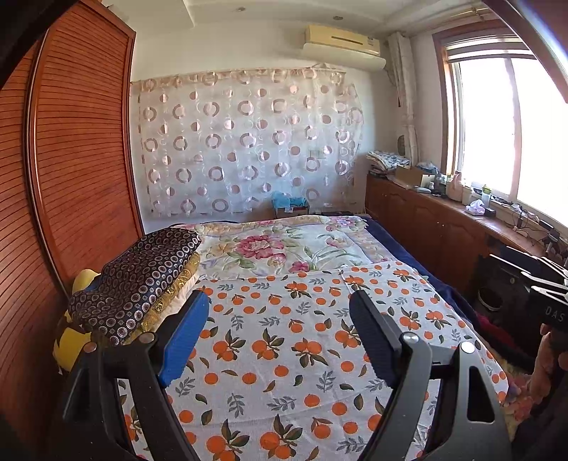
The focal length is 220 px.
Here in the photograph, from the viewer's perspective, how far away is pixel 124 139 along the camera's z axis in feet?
2.914

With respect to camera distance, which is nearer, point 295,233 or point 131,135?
point 295,233

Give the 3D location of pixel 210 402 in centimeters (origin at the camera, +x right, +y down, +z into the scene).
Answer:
(-8.6, 20.6, 20.5)

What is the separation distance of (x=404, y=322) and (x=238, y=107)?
2.049 metres

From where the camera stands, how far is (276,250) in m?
1.136

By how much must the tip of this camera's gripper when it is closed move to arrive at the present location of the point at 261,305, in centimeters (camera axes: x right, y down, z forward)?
(-3.2, 9.0, 25.9)

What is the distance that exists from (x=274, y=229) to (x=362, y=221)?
0.645m

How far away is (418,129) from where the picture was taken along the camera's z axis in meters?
1.669

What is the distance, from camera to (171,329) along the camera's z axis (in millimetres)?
79

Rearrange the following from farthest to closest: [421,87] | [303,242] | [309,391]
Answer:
[421,87] > [303,242] > [309,391]

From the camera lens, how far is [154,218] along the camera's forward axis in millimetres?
2029

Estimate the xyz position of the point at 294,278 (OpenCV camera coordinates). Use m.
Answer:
(0.033, 0.088, 0.464)

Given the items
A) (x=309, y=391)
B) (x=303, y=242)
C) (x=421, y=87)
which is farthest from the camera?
(x=421, y=87)

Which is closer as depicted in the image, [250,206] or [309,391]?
[309,391]

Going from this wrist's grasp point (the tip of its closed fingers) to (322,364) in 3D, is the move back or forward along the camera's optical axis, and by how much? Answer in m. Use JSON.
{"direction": "forward", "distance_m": 0.137}

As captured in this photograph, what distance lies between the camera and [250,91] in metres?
1.685

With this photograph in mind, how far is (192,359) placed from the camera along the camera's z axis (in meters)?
0.264

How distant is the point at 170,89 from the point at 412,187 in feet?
7.785

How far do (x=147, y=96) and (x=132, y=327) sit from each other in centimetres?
224.1

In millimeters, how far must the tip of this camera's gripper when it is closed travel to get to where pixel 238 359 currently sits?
212

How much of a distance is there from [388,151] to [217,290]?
2401 millimetres

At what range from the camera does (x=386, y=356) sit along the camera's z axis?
70 millimetres

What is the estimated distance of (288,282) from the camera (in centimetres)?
45.4

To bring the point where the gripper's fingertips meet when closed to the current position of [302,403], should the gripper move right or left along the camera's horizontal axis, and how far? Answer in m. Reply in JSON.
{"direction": "right", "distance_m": 0.030}

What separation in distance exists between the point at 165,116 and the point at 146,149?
1.215 feet

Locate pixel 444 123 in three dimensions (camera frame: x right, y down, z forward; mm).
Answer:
(1489, -1032, 1335)

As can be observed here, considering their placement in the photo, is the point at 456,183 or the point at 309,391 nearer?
the point at 309,391
